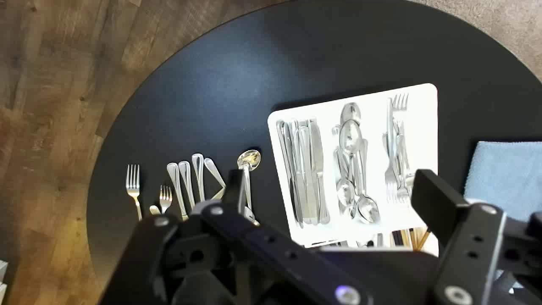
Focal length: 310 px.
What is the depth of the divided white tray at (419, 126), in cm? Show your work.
Physical size: about 30.8 cm
Edges: (280, 188), (437, 159)
Size in the image = sqrt((437 - 280)^2 + (188 - 159)^2) = 160 px
Distance from the camera = focal length * physical size / size in the image = 310 * 30.8 / 160 = 59.7 cm
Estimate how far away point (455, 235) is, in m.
0.09
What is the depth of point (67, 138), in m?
1.43
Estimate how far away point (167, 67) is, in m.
0.56
